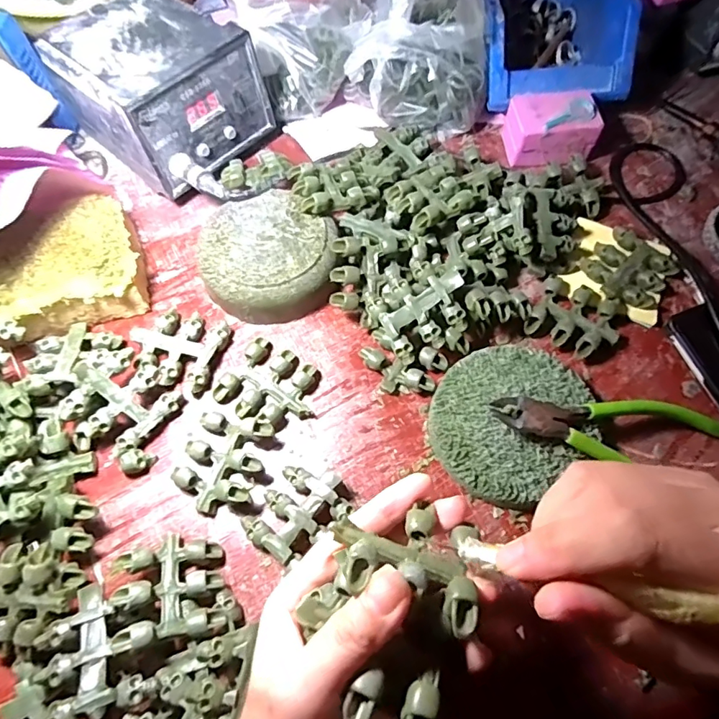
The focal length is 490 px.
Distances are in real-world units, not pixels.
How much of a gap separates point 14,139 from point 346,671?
1.420 feet

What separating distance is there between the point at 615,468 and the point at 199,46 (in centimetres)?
38.9

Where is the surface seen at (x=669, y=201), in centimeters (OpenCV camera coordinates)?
(26.0, -13.1, 40.9)

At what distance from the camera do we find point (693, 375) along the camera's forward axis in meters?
0.332

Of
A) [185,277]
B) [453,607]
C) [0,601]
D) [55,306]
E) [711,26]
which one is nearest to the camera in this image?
[453,607]

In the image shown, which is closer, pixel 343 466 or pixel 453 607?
pixel 453 607

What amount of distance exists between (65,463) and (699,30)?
0.624m

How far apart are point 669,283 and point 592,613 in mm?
307

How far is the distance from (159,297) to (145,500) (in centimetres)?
15.4

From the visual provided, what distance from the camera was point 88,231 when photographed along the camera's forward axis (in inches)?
14.25

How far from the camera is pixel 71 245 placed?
35.4 centimetres

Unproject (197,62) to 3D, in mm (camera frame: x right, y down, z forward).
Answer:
(-115, -211, 359)

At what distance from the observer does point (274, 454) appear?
33.0cm

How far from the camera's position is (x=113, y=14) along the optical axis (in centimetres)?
40.1

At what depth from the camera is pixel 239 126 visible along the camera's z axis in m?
0.415

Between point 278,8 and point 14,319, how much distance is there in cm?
32.0

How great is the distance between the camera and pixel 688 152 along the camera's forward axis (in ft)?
1.416

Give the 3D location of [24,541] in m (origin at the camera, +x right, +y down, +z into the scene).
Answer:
(-0.194, 0.106, 0.286)

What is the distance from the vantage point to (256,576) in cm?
29.1

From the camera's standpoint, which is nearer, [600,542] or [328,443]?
[600,542]

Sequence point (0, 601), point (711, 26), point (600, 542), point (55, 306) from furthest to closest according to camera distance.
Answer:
point (711, 26), point (55, 306), point (0, 601), point (600, 542)

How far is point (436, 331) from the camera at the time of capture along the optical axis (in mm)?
329

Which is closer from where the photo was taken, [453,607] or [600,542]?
[600,542]
